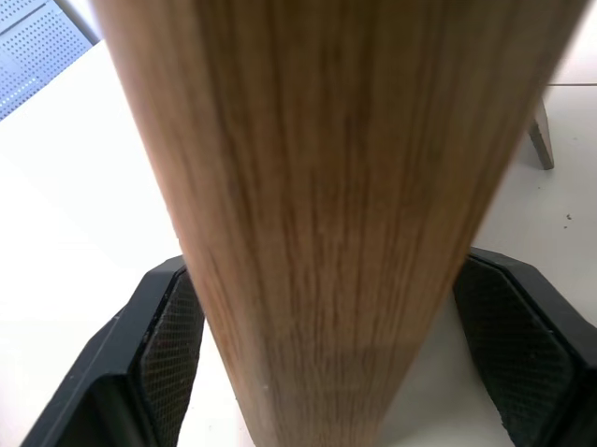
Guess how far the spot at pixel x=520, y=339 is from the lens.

Around 6.7 centimeters

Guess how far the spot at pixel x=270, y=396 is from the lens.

Around 6.9 centimeters

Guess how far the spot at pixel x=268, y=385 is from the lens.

Around 6.7 centimeters

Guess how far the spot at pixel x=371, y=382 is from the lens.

Around 6.9 centimeters

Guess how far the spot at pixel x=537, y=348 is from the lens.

Around 6.3 centimeters

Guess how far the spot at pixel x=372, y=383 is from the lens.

Around 7.0 centimeters

